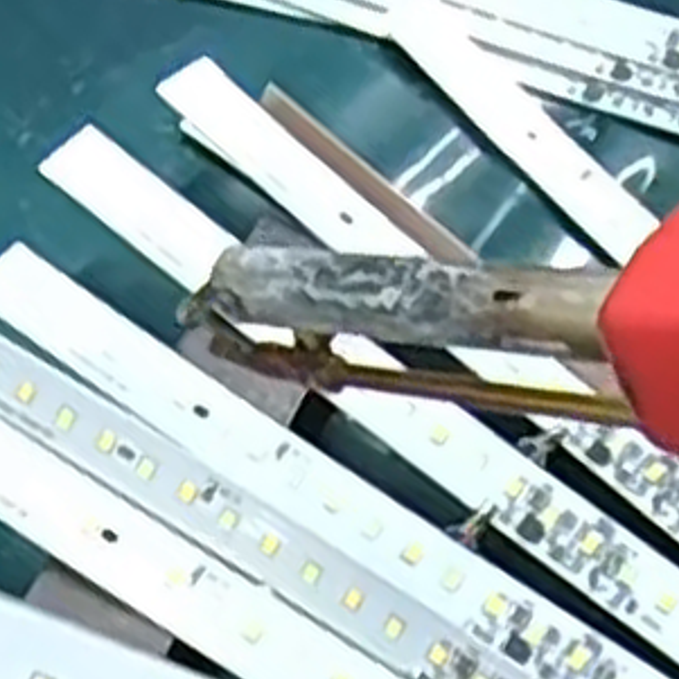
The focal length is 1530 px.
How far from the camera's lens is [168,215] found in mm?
362

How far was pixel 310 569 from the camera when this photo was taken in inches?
12.40

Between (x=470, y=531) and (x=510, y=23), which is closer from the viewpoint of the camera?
(x=470, y=531)

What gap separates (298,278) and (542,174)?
17.8 cm

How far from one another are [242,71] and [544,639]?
0.19 metres

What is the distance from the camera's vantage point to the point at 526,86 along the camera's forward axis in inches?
16.70

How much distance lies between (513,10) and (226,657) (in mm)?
212

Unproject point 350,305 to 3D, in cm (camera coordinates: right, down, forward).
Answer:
(0.2, -0.5, 23.5)

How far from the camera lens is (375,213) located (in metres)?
0.37

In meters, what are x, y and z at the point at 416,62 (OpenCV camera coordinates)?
(0.022, -0.079, 0.431)

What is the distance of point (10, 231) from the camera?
39.5 centimetres

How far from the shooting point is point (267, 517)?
12.47 inches

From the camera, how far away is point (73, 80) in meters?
0.43

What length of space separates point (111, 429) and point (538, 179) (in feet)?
0.48

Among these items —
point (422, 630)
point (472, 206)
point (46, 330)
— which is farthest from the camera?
point (472, 206)

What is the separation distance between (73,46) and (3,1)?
0.03 metres

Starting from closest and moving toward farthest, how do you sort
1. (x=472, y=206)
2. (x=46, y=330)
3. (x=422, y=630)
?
(x=422, y=630) < (x=46, y=330) < (x=472, y=206)

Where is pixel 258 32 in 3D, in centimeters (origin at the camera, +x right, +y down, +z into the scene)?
(-2.3, -8.8, 43.7)

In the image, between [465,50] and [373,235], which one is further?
[465,50]

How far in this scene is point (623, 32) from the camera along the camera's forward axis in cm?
42.9

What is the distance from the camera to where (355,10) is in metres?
0.44

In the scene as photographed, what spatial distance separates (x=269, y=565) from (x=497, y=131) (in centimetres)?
15.3

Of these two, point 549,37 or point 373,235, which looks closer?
point 373,235
